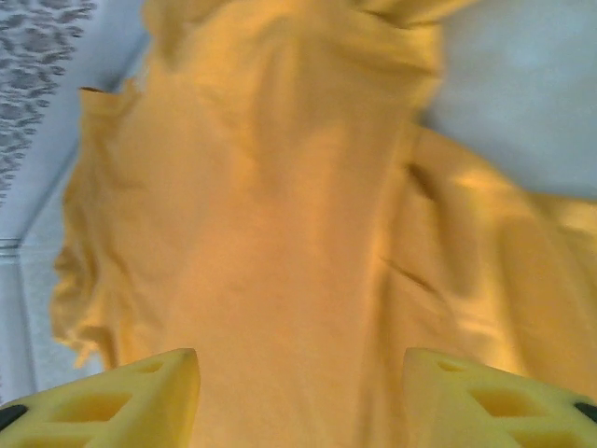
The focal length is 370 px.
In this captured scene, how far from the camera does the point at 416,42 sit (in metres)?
0.173

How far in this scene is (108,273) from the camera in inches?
15.69

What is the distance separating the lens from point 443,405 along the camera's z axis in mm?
71

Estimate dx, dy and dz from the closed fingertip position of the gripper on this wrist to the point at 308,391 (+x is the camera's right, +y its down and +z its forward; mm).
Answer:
(5, 67, 135)

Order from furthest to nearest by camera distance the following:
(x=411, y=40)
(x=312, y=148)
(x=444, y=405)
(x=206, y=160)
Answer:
(x=206, y=160) > (x=312, y=148) > (x=411, y=40) > (x=444, y=405)

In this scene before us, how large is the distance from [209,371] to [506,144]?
0.264m

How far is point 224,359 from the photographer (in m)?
0.285

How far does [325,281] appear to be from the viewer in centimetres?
20.9

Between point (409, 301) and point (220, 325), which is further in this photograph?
point (220, 325)

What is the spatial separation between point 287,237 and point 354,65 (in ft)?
0.341

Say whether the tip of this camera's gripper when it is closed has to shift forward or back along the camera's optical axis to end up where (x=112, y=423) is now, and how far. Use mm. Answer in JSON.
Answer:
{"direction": "back", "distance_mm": 34}

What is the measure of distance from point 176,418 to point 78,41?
0.439 meters

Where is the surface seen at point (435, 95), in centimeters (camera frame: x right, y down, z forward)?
(6.7, -6.5, 17.8)

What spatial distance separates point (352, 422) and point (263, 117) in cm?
18.5

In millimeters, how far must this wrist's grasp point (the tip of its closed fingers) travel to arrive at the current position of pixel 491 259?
102

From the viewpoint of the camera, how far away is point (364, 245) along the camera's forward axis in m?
0.186

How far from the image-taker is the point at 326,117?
196 mm

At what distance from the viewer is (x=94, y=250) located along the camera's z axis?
41.4 cm

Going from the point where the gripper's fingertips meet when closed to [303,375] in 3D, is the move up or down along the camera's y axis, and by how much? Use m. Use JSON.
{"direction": "down", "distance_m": 0.058}

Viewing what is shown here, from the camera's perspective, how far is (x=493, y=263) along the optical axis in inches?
6.01

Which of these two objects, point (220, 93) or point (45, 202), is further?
point (45, 202)

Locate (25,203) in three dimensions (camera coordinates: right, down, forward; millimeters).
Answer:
(-464, -41, 617)

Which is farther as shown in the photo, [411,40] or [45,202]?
[45,202]

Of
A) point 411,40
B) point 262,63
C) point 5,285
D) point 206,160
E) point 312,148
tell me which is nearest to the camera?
point 411,40

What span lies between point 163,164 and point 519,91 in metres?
0.264

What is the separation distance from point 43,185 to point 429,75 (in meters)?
0.622

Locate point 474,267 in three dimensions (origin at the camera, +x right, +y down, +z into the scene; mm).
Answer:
(75, 17, 155)
